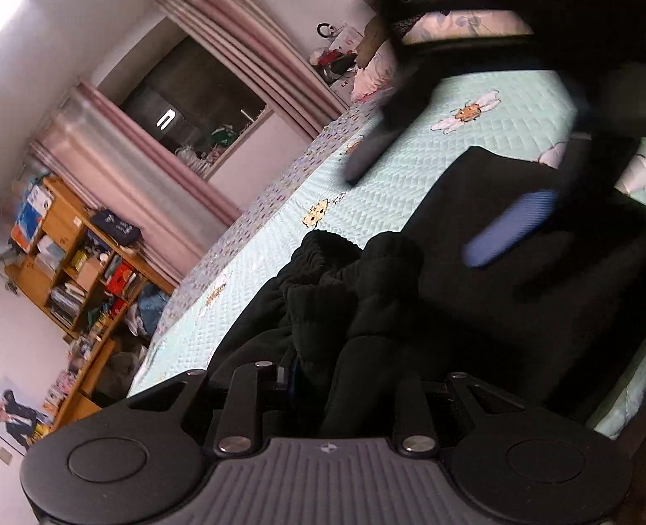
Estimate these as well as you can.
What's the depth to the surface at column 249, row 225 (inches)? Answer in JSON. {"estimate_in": 46.2}
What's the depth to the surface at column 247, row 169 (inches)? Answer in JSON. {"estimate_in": 97.2}
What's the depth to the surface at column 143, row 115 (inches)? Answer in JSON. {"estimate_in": 98.2}
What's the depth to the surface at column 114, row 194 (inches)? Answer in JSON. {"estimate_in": 83.1}
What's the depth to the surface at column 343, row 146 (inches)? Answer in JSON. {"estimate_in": 35.5}
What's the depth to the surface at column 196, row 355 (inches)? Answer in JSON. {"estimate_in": 22.9}
